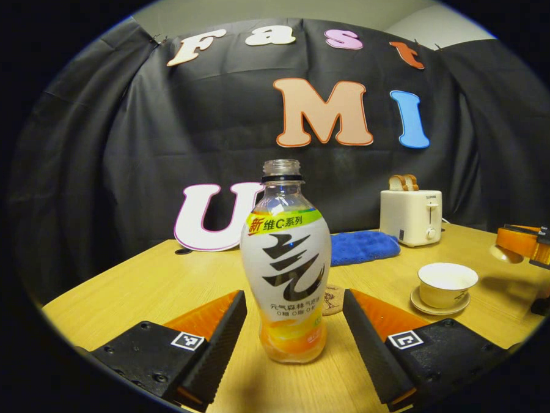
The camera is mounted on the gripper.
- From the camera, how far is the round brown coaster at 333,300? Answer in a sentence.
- The distance from the camera to the round brown coaster at 333,300 comes out to 242 mm.
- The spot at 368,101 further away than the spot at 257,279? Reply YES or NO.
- YES
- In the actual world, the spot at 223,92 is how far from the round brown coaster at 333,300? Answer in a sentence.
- The Euclidean distance from the spot at 223,92 to the round brown coaster at 333,300 measures 832 mm.
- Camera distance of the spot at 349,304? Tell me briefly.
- The spot at 349,304 sits 121 mm from the camera.
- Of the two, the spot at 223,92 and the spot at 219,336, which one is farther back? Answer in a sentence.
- When the spot at 223,92 and the spot at 219,336 are compared by camera distance, the farther is the spot at 223,92.
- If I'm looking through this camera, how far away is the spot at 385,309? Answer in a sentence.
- The distance between the lens and the spot at 385,309 is 94 mm.
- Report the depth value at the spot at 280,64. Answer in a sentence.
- From where the picture was taken, the spot at 280,64 is about 618 mm away.
